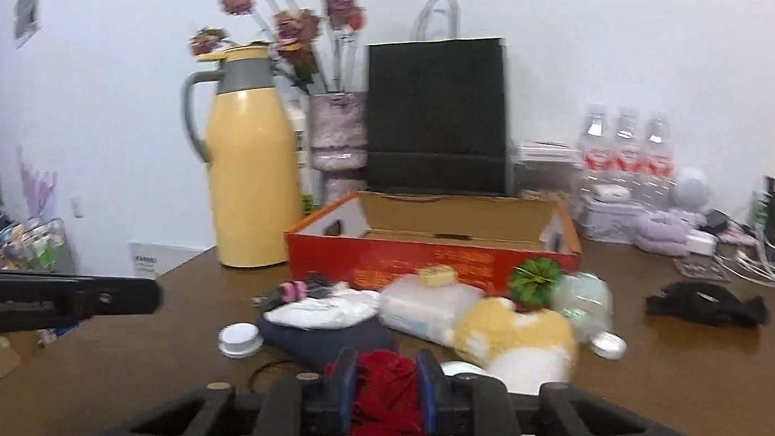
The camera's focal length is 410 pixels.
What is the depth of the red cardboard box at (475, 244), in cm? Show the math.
Actual size ≈ 32.5 cm
Edge pixels: (285, 237), (580, 249)
Apparent size = √((580 − 285)² + (249 − 237)²) = 295 px
Depth = focal length × actual size / apparent size = 410 × 32.5 / 295 = 45.2 cm
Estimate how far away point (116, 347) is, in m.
0.368
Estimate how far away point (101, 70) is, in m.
1.011
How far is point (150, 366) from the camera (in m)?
0.339
